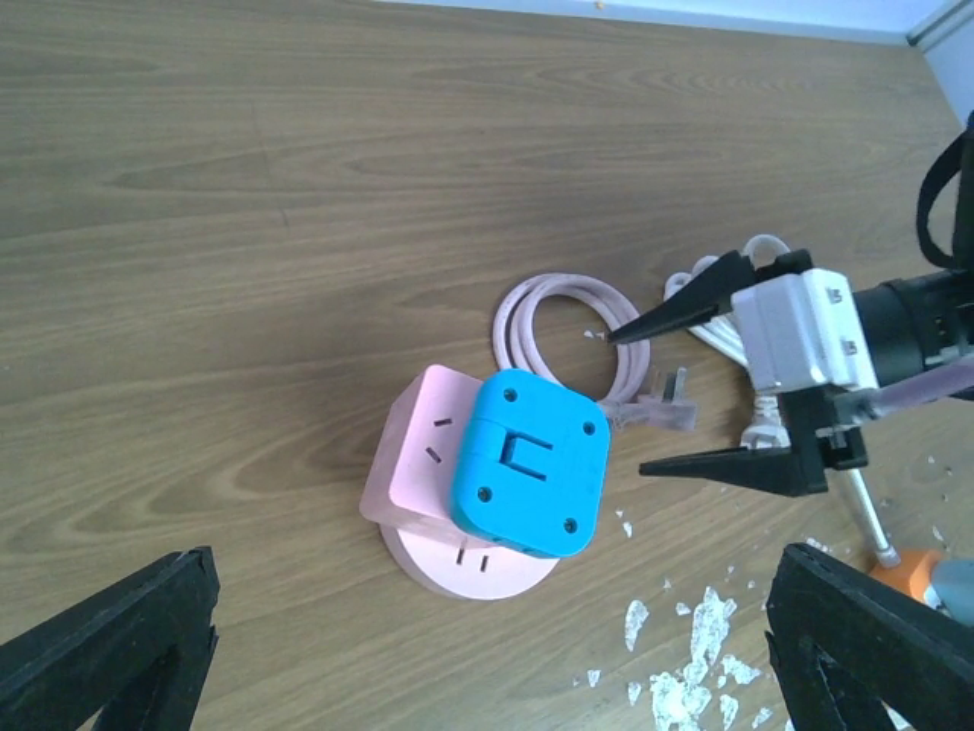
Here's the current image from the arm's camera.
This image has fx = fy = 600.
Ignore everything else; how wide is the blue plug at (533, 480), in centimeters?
about 5.8 cm
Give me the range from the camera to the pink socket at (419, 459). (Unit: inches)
about 9.0 in
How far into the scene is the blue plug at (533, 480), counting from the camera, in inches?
about 8.7 in
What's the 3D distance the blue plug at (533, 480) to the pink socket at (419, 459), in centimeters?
about 4.4 cm
